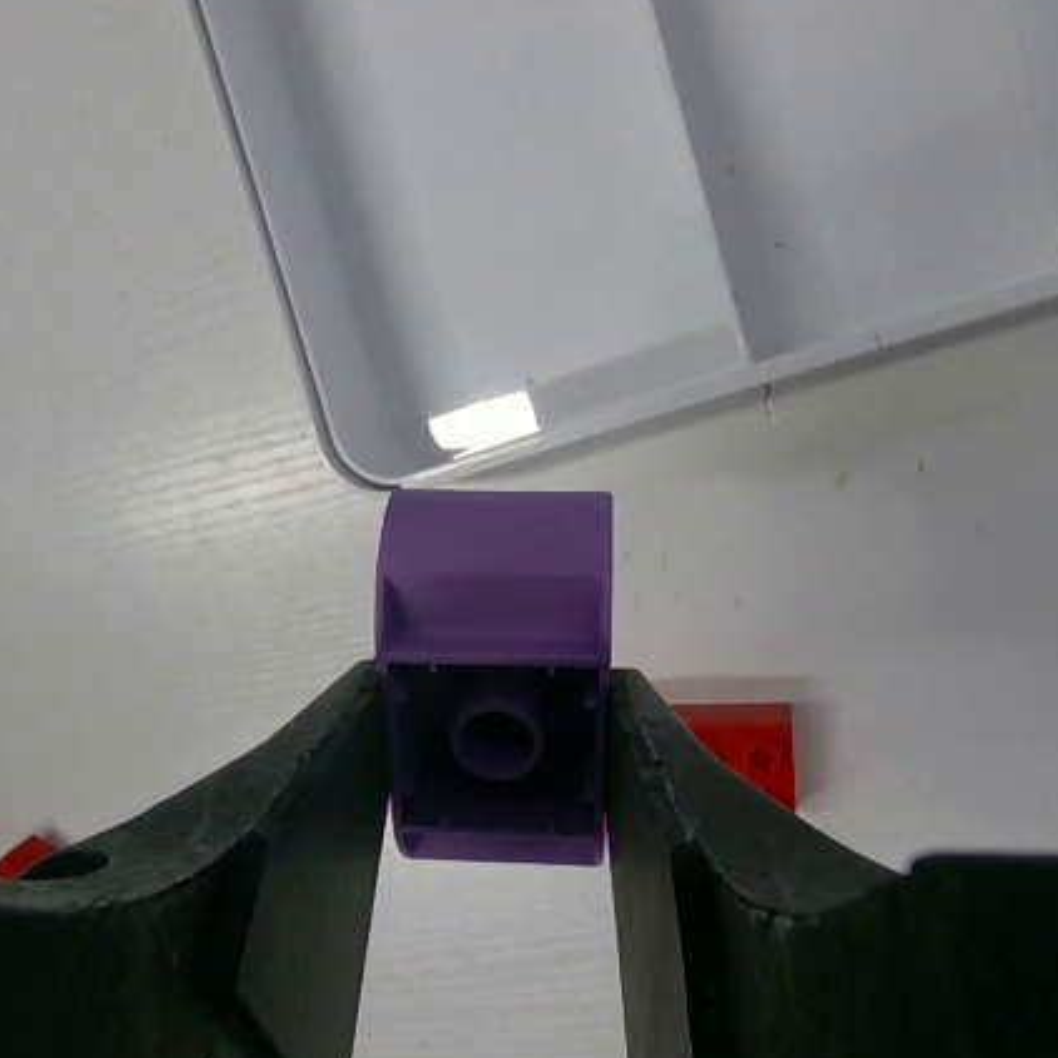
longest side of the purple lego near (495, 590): 5.5 centimeters
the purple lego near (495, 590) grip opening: 3.1 centimeters
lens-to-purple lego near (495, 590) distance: 13.2 centimeters
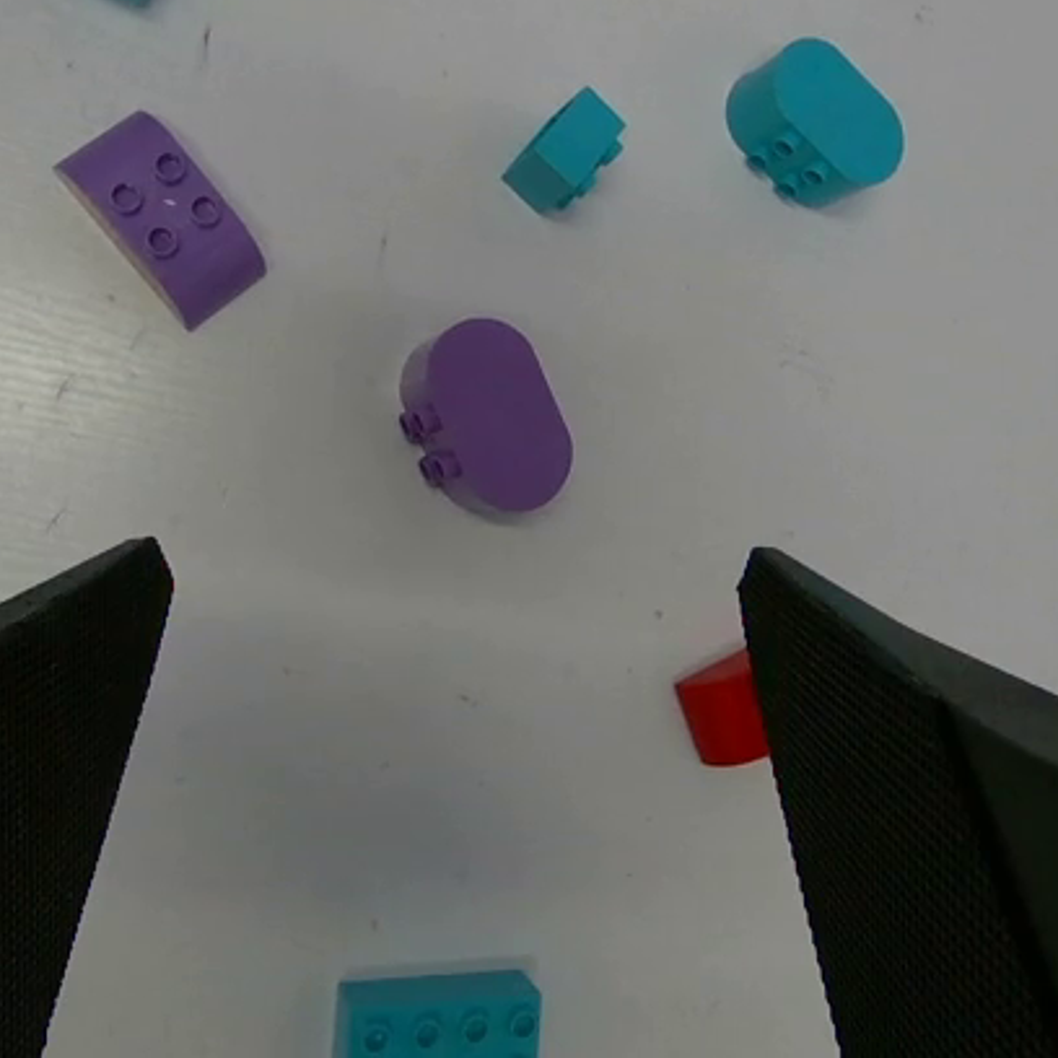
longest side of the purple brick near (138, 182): 6.0 centimeters
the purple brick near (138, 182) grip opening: 3.2 centimeters
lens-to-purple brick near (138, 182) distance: 29.4 centimeters
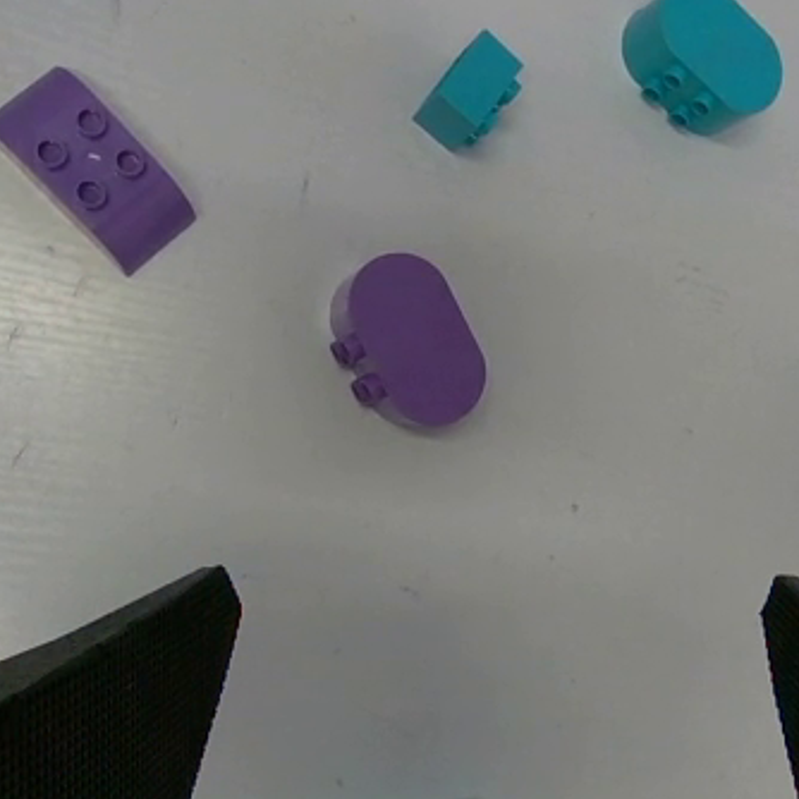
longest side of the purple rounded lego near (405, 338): 6.1 centimeters
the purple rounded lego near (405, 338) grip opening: 4.2 centimeters
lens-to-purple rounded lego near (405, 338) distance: 32.4 centimeters
